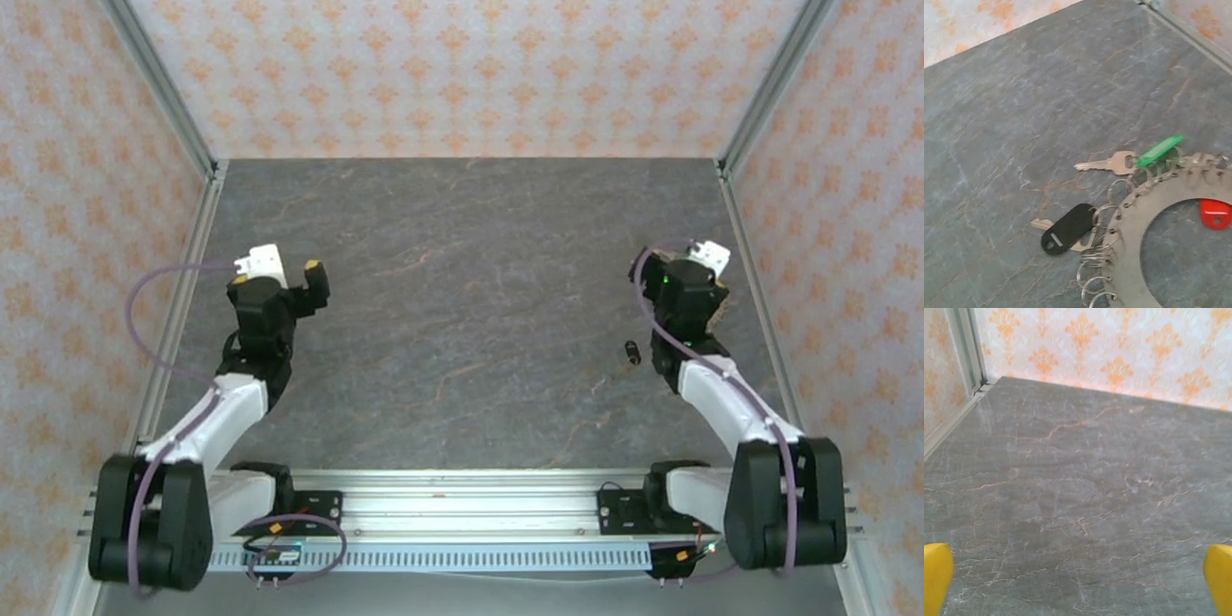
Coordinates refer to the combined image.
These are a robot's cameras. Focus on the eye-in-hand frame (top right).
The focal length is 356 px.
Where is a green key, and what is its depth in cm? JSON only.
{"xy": [1159, 150], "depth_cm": 29.0}
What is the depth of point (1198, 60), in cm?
37.2
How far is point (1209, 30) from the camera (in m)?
0.450
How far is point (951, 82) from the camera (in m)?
0.429
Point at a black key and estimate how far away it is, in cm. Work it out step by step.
Position in the image: (1067, 229)
Edge pixels: (1044, 251), (1094, 208)
Size in pixels = √((1094 − 1044)² + (251 − 208)²) = 66 px
True size ≈ 4.9 cm
Distance from the camera = focal length × true size ÷ size in pixels = 356 × 4.9 ÷ 66 = 26.4 cm
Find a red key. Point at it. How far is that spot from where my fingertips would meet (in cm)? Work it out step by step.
Where the fingertips would meet: pixel (1090, 257), depth ≈ 9.3 cm
Red key: pixel (1213, 214), depth ≈ 25.5 cm
Ahead = object depth − fingertip depth = 25.5 − 9.3 = 16.2 cm
Right of the fingertips ≈ 9.0 cm
Down from the fingertips ≈ 3.0 cm
Total distance = √(ahead² + right² + down²) = √(16.2² + 9.0² + 3.0²) = 18.8 cm
